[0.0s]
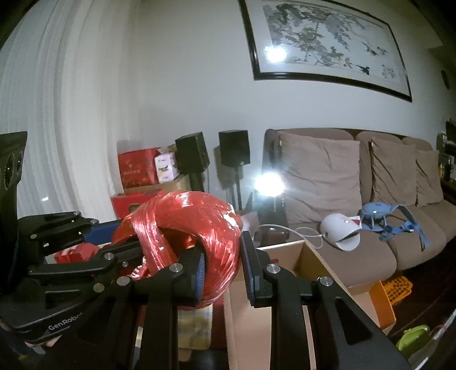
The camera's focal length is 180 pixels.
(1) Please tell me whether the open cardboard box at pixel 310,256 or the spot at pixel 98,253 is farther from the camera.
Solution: The open cardboard box at pixel 310,256
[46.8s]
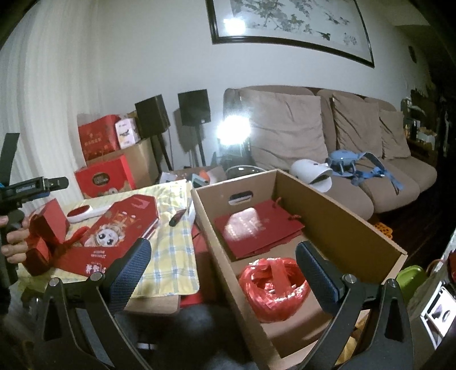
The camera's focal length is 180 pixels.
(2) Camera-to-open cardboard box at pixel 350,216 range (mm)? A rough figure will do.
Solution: Around 241 mm
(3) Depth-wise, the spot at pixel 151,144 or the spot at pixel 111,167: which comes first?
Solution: The spot at pixel 111,167
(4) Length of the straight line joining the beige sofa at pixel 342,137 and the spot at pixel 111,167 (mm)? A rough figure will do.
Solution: Around 1452 mm
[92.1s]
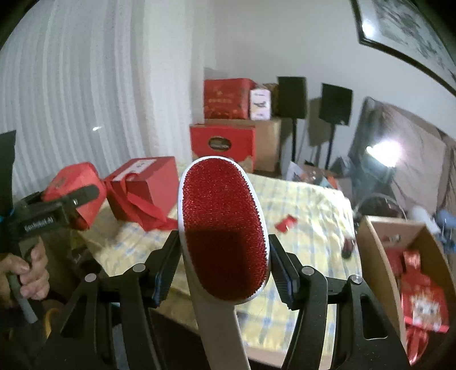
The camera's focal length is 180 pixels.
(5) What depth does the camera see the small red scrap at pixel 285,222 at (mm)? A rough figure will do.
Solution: Around 304 mm
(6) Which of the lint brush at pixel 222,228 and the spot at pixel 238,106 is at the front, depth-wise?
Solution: The lint brush at pixel 222,228
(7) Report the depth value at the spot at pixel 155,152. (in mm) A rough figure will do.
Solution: Around 622 mm
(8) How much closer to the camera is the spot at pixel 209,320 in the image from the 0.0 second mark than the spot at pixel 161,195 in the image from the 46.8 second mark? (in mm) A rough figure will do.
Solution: 191 mm
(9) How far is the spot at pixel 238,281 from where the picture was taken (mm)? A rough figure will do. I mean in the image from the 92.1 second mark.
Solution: Around 84 mm
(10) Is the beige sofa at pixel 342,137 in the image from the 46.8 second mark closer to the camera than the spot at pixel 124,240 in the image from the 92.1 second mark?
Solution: No
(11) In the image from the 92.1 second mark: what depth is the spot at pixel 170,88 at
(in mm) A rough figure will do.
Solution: Around 571 mm
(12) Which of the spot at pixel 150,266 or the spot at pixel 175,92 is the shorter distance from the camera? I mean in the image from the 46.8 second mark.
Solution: The spot at pixel 150,266
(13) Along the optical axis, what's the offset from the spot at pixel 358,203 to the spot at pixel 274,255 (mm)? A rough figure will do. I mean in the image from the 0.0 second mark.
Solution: Around -391 mm
